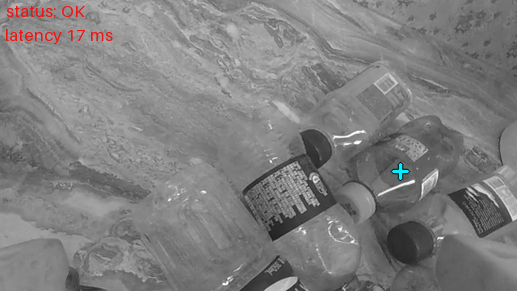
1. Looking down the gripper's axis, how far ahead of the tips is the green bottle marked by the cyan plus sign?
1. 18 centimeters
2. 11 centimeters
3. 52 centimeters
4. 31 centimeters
1
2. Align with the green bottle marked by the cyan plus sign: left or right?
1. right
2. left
1
